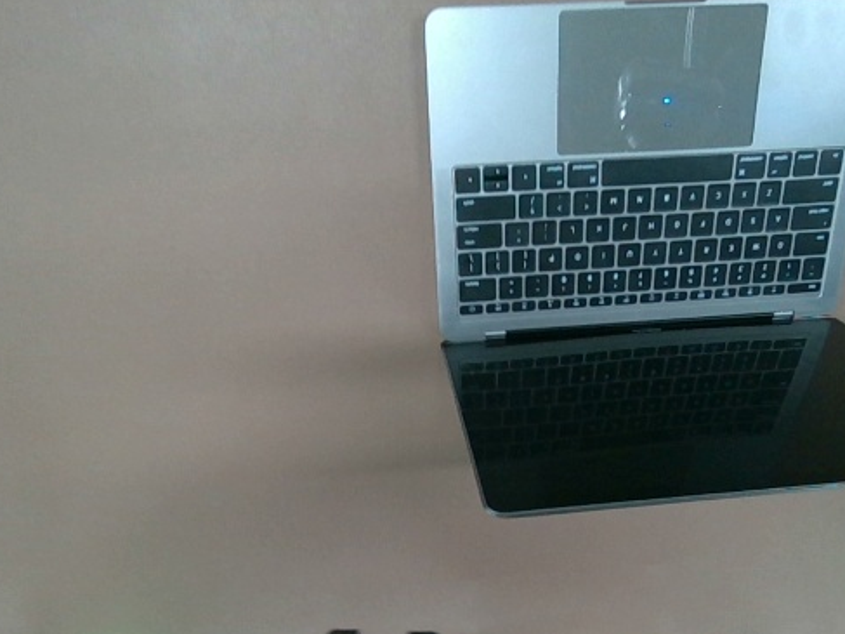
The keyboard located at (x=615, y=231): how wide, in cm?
approximately 10.1 cm
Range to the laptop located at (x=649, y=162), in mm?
approximately 451 mm
